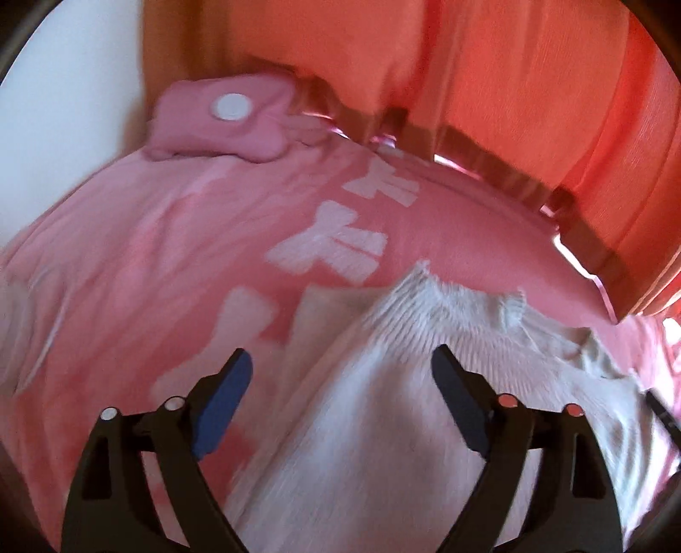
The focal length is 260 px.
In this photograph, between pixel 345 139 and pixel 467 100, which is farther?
pixel 345 139

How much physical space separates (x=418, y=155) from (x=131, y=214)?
410mm

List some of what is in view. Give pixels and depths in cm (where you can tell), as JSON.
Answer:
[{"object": "pink pillow", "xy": [221, 123], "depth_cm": 28.2}, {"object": "white knitted garment", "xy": [383, 404]}, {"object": "pink bedspread", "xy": [149, 255], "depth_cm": 19.9}]

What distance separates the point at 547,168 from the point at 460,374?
0.421 meters

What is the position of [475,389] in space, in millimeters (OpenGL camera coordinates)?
(49, -39, -77)

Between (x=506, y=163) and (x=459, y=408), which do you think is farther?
(x=506, y=163)

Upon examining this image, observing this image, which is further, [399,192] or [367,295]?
[399,192]

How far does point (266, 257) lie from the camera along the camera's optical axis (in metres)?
0.224

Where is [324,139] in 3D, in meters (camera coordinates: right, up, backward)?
(-0.020, 0.212, -0.363)

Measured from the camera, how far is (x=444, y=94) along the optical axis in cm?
28.3

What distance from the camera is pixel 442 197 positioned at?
0.327 m

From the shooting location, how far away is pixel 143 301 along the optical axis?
0.176 m

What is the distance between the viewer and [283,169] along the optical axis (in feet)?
1.005

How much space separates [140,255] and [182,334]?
99mm

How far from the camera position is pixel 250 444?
131 mm

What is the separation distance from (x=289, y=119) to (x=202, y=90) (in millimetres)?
144

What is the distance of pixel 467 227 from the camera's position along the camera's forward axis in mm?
301

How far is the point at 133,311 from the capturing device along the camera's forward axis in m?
0.167
